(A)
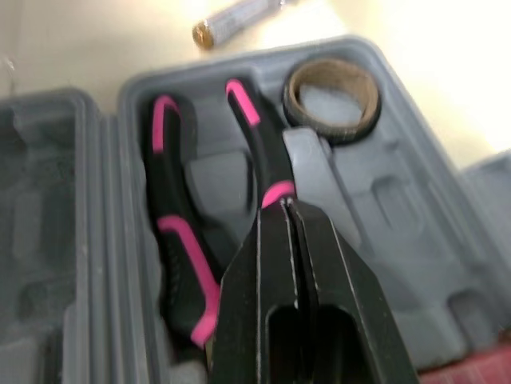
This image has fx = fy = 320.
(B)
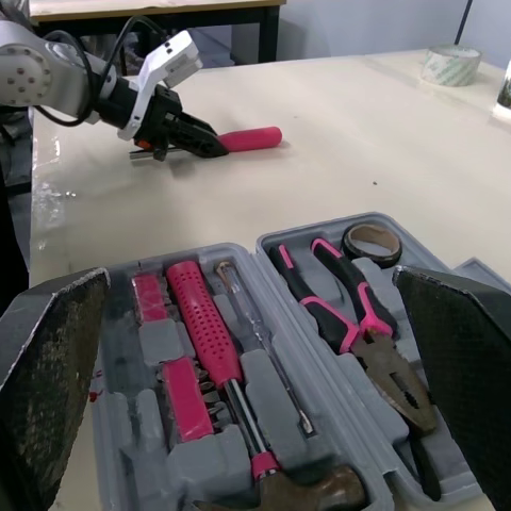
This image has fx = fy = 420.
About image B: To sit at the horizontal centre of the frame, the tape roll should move left.
